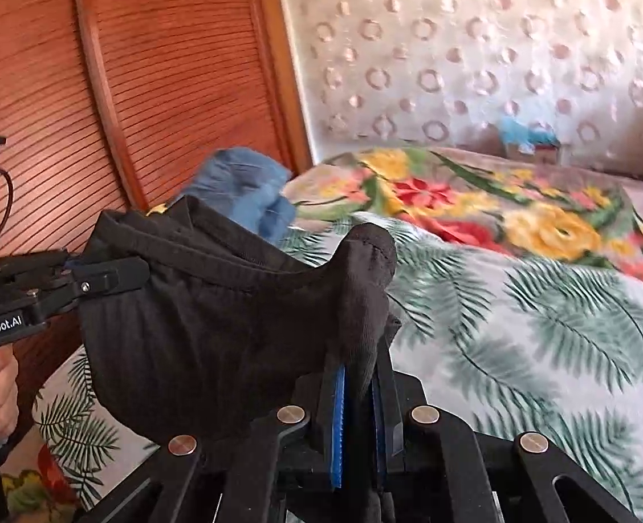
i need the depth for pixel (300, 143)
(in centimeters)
around 141.5 centimeters
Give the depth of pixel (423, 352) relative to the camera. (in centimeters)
around 30.8 centimeters
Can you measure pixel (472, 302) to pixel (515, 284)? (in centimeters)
around 6.0 centimeters
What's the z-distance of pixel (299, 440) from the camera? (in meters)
around 0.075 meters
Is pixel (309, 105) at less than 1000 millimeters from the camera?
no
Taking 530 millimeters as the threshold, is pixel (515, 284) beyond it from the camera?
no
